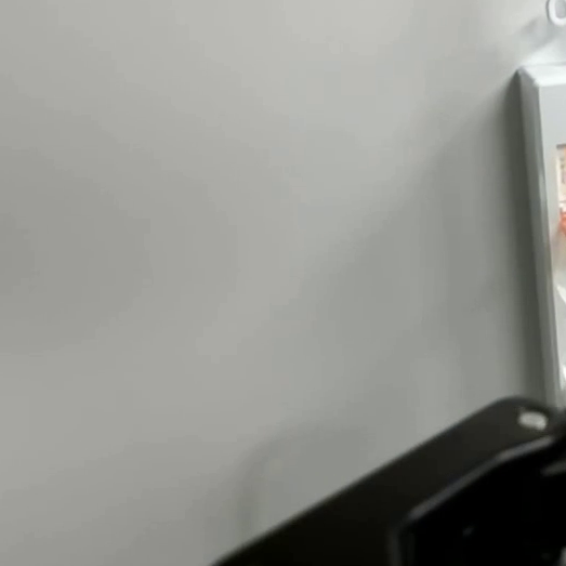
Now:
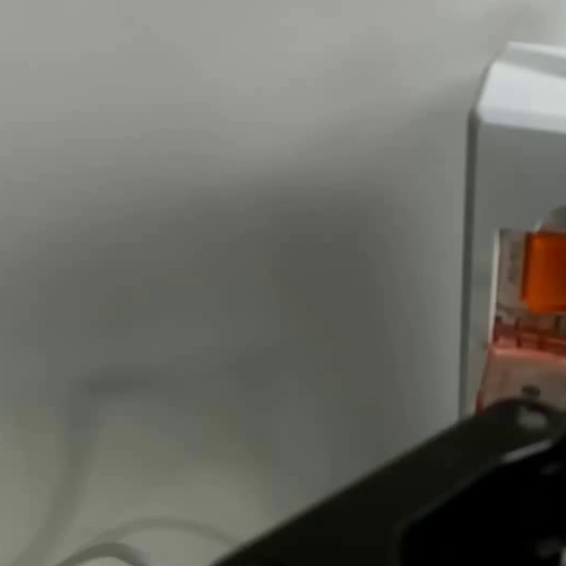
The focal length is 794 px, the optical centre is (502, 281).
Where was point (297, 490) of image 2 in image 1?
hidden
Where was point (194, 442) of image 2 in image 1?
hidden
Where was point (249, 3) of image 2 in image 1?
[371, 179]
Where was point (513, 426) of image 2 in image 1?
on the gripper
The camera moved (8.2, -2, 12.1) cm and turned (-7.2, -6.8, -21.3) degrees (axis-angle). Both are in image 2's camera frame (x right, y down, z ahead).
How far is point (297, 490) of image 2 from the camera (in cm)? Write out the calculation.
Match in image 1: hidden, so can't triangulate
Depth by eye ≈ 32.4 cm
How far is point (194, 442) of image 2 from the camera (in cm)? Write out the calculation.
Match in image 1: hidden, so can't triangulate
Depth by eye ≈ 31.9 cm
